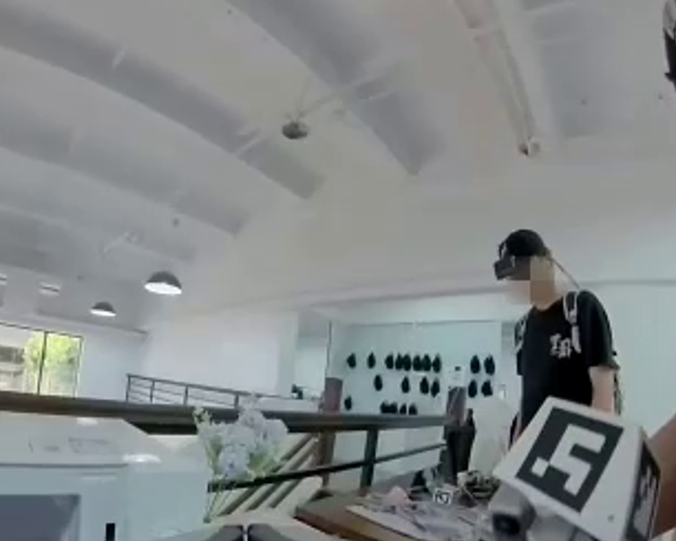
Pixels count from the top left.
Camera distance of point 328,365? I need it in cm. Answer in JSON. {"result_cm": 538}
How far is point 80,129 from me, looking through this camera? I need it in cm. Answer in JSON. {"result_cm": 290}
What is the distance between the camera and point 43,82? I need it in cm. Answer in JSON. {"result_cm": 231}
